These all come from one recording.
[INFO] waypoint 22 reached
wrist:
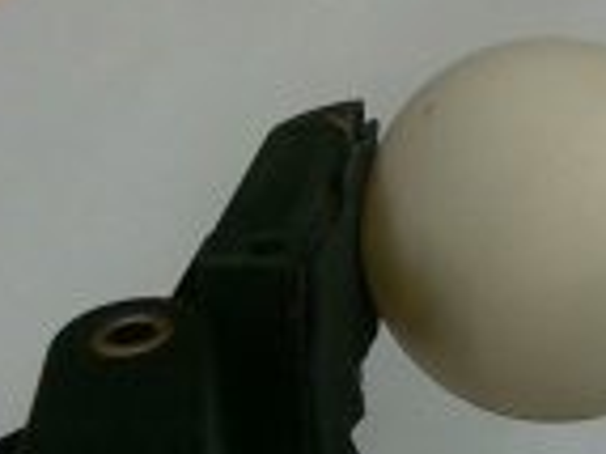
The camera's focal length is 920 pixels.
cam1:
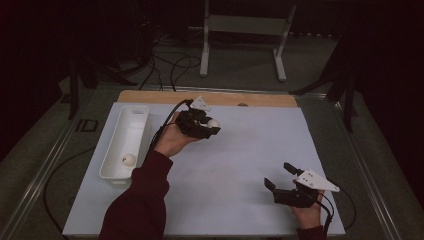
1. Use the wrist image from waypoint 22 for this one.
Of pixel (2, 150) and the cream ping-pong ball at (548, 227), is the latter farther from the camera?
No
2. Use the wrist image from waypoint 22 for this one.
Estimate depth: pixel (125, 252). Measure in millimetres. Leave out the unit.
286
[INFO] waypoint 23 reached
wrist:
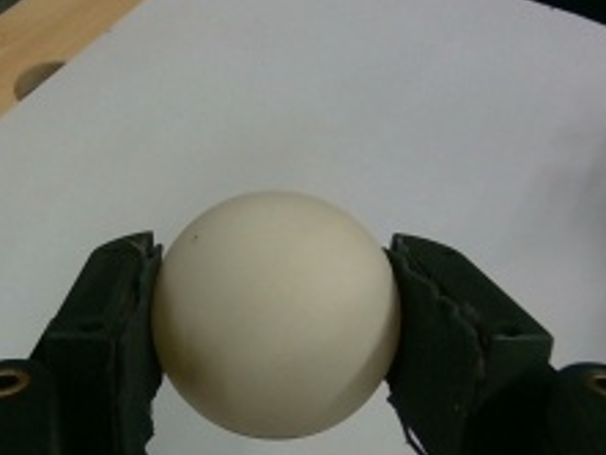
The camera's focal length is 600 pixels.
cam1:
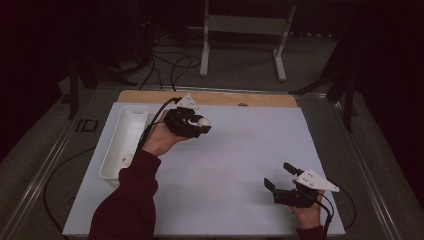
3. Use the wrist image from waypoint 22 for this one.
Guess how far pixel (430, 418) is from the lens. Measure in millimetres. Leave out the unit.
250
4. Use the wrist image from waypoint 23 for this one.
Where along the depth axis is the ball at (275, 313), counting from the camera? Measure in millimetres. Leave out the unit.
72
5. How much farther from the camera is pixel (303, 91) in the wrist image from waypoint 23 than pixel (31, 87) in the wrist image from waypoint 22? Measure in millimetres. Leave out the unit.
71
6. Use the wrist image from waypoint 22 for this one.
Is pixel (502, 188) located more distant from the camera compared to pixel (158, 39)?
No
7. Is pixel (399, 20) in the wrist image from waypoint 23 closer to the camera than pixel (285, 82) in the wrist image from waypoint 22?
No
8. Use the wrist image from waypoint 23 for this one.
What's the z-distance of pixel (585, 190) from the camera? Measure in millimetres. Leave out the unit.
369
